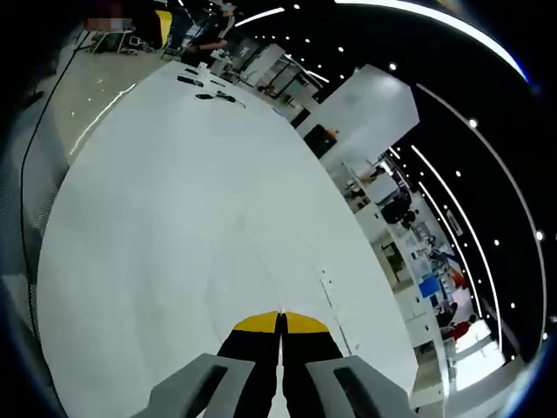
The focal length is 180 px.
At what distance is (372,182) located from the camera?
2325 mm

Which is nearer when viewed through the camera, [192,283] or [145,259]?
[145,259]

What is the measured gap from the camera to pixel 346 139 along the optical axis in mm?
2466

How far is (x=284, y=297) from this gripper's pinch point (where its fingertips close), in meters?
0.225

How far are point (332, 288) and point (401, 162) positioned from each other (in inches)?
260.35

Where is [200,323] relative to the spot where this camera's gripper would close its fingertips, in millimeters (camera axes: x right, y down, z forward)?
(-118, 79, 80)

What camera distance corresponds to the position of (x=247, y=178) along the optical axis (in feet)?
1.616

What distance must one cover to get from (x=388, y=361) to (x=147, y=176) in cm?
86.7

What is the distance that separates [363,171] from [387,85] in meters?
1.650

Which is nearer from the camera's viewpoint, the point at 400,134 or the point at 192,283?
the point at 192,283

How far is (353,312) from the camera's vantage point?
0.461 m

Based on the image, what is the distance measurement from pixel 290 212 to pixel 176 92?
682 mm

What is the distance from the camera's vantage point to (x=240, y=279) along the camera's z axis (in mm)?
297

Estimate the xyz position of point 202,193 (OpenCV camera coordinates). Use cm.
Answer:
(-15.7, -6.3, 34.8)

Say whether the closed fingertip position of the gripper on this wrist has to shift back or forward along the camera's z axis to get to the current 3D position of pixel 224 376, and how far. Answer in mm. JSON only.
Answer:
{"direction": "back", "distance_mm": 83}

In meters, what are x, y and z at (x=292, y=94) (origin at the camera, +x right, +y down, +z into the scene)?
(0.485, -4.733, 5.436)

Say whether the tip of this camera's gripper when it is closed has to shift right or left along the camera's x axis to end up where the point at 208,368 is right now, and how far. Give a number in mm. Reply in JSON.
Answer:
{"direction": "left", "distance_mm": 37}

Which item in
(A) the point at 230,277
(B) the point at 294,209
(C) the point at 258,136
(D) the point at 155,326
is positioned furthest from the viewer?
(C) the point at 258,136

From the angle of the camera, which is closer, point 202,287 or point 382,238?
point 202,287

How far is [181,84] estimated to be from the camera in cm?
59.3

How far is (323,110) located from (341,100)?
0.393 m

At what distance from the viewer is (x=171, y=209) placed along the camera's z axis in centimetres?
27.8

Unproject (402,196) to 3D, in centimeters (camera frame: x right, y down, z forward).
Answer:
(172.6, -40.0, 214.1)

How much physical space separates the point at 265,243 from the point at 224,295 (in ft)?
0.529

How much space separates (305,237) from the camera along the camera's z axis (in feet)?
1.680

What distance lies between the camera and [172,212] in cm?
27.6

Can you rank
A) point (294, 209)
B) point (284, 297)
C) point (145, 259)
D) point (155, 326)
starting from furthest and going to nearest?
1. point (294, 209)
2. point (284, 297)
3. point (145, 259)
4. point (155, 326)
